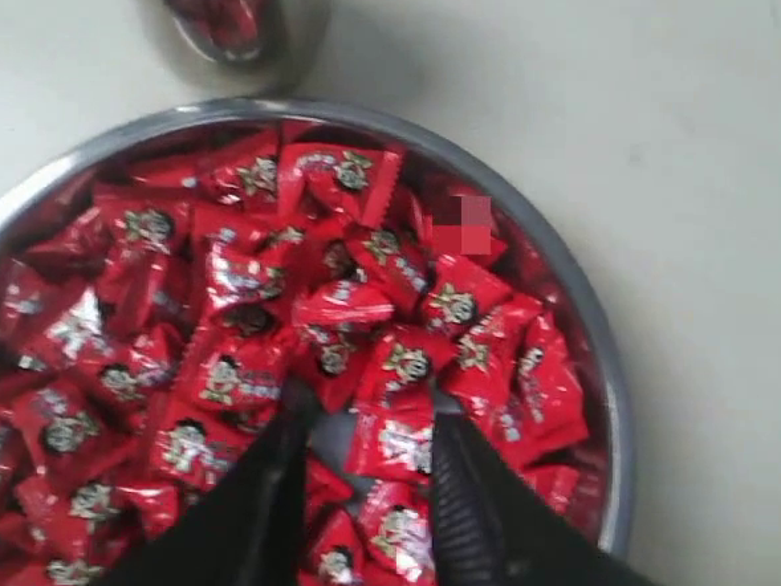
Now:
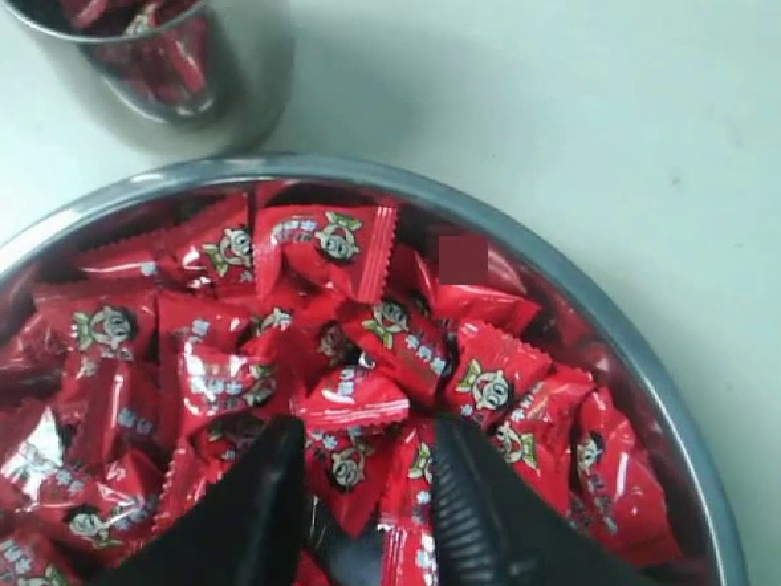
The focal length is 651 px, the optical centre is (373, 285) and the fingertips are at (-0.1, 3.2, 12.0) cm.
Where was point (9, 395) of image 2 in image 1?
[61, 273]
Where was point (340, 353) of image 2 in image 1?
[340, 266]
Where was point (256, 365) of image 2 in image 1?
[272, 267]
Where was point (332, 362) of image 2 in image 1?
[332, 273]
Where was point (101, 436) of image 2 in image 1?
[137, 311]
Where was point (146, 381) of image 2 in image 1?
[179, 271]
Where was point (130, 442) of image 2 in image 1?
[161, 317]
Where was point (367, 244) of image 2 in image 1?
[375, 180]
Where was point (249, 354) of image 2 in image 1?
[266, 259]
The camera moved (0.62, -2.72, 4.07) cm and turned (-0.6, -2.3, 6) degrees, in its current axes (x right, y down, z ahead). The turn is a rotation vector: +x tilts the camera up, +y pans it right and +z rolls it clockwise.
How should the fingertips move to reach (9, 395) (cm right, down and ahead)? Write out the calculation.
In image 1: (61, 273)
Lens distortion: small
Corrected for the turn = (61, 273) rotated by (0.6, 2.3, -6) degrees = (93, 297)
Disparity in y = 297 − 395 = -98 px
Pixels from centre = 297 − 285 = 12 px
Depth = (focal length × move down − pixels from centre × move ahead) / disparity = (651 × (-2.72) − 12 × 4.07) / (-98) = (-1770.72 − 48.84) / (-98) = -1819.56 / (-98) = 18.6 cm
Right of the camera ≈ -10.2 cm
Down from the camera ≈ 3.1 cm
From the fingertips = (right, down, depth) − fingertips = (-10.2, 3.1, 18.6) − (-0.1, 3.2, 12.0) = (-10.1, -0.1, 6.6) cm
If I closed now, would that point be between the fingertips? no
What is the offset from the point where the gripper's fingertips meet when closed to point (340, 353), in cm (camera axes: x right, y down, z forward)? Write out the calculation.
In image 1: (340, 266)
Lens distortion: small
Corrected for the turn = (340, 266) rotated by (0.6, 2.3, -6) degrees = (364, 261)
Disparity in y = 261 − 353 = -92 px
Pixels from centre = 261 − 285 = -24 px
Depth = (focal length × move down − pixels from centre × move ahead) / disparity = (651 × (-2.72) − (-24) × 4.07) / (-92) = (-1770.72 − (-97.68)) / (-92) = -1673.04 / (-92) = 18.2 cm
Right of the camera = (x − centre x) × depth / focal length = (340 − 373) × 18.2 / 651 = -0.9 cm
Down from the camera = (y − centre y) × depth / focal length = (353 − 285) × 18.2 / 651 = 1.9 cm
From the fingertips = (right, down, depth) − fingertips = (-0.9, 1.9, 18.2) − (-0.1, 3.2, 12.0) = (-0.8, -1.3, 6.2) cm
If I closed now, would that point be between the fingertips? no
